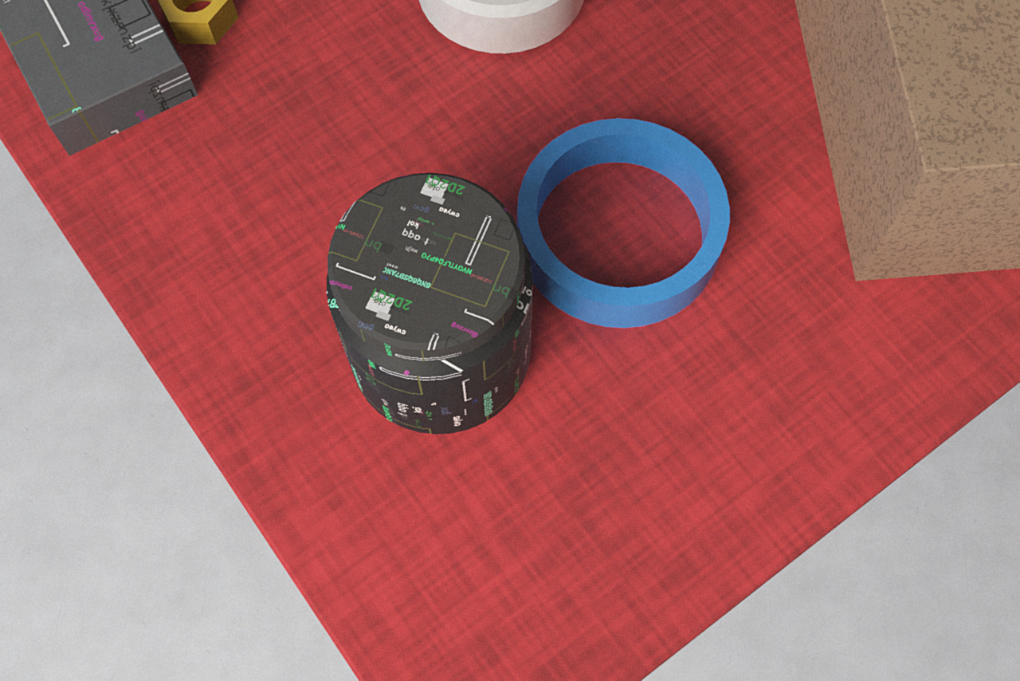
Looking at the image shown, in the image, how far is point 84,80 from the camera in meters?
0.532

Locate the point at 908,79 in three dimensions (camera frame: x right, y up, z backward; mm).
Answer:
(153, 101, -448)

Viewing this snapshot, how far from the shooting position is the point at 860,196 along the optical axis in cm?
50.7

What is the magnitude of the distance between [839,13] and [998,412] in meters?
1.022

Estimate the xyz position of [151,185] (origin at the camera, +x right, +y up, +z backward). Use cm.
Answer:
(-16.7, 7.2, -54.2)

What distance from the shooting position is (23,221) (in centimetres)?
151.0

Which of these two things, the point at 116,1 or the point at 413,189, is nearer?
the point at 413,189

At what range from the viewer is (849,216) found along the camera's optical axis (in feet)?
1.714

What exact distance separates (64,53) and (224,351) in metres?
0.161

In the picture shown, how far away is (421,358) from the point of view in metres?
0.417

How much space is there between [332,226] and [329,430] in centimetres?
9.8

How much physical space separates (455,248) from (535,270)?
3.59 inches

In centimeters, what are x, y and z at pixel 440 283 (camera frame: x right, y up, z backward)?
(-2.5, 2.0, -41.7)

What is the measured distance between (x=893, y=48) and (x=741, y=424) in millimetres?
164

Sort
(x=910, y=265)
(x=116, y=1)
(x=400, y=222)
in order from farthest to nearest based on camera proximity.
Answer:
(x=116, y=1)
(x=910, y=265)
(x=400, y=222)

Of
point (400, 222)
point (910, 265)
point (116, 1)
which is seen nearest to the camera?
point (400, 222)

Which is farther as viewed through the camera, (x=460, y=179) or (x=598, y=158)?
(x=598, y=158)

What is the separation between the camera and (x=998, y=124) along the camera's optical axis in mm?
440

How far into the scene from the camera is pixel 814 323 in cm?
51.5

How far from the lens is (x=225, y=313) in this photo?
518 mm

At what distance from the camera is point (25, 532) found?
1.355m

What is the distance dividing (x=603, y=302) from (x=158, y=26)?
0.811 feet

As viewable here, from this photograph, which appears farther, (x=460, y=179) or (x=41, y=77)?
(x=41, y=77)
